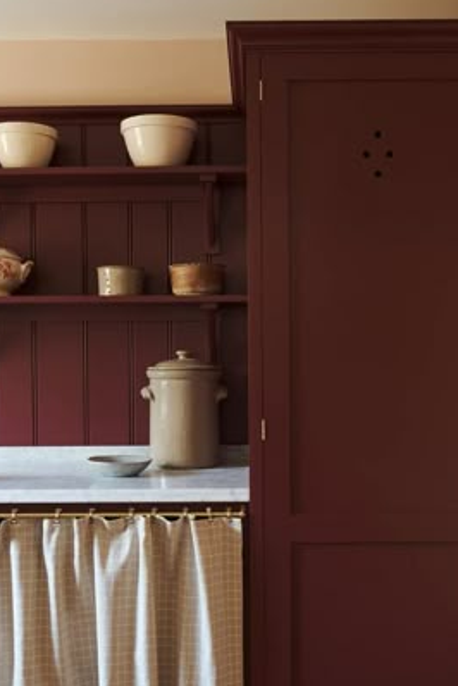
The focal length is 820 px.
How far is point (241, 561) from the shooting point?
222 cm

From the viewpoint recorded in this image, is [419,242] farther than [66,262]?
No

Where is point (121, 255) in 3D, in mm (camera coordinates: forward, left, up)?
(2916, 378, 305)

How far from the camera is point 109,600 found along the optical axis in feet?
7.16

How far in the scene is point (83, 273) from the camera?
9.58 feet

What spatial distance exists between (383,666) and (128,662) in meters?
0.69

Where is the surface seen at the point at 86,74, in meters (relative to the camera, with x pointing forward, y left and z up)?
(2.99, 0.51, 0.96)

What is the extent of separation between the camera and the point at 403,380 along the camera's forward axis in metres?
2.21

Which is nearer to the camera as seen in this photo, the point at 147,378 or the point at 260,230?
the point at 260,230

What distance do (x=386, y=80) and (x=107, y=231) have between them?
1.14 metres

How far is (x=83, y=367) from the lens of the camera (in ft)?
9.51

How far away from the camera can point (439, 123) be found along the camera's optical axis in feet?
7.27

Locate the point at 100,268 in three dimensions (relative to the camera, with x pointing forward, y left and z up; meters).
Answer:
(2.74, 0.42, 0.25)

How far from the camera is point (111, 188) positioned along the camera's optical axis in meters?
2.90

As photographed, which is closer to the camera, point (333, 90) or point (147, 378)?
point (333, 90)

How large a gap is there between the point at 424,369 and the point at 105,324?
119cm

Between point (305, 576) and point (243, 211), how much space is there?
1.30 metres

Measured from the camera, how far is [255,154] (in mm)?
2228

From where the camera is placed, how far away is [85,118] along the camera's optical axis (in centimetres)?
292

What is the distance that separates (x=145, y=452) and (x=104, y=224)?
0.81m

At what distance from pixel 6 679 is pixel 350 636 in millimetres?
942
